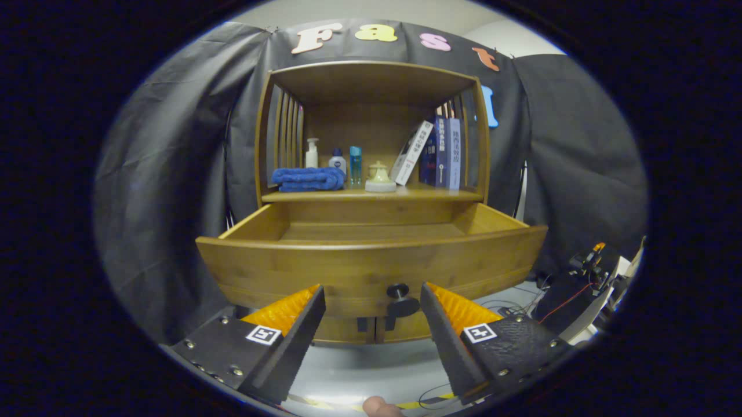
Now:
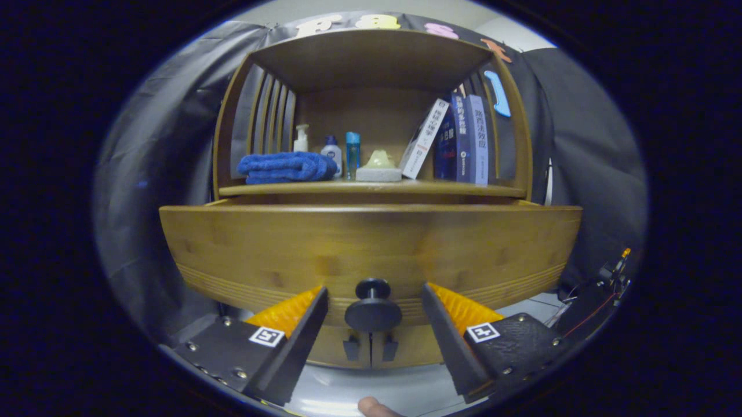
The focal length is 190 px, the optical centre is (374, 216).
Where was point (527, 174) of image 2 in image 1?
[485, 183]
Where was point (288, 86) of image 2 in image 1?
[298, 101]
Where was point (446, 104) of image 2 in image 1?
[431, 125]
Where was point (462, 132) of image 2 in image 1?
[441, 149]
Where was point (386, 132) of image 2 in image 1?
[381, 144]
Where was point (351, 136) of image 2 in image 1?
[354, 150]
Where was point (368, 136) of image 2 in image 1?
[367, 147]
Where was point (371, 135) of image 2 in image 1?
[369, 146]
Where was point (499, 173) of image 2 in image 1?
[467, 181]
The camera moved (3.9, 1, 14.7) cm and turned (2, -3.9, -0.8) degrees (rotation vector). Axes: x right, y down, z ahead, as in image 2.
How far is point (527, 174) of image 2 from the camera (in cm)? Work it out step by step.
Match in image 1: (485, 183)
Lens distortion: too large to triangulate
Depth by eye: about 23.2 cm
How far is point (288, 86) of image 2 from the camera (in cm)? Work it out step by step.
Match in image 1: (298, 101)
Lens distortion: too large to triangulate
Depth by eye: about 41.3 cm
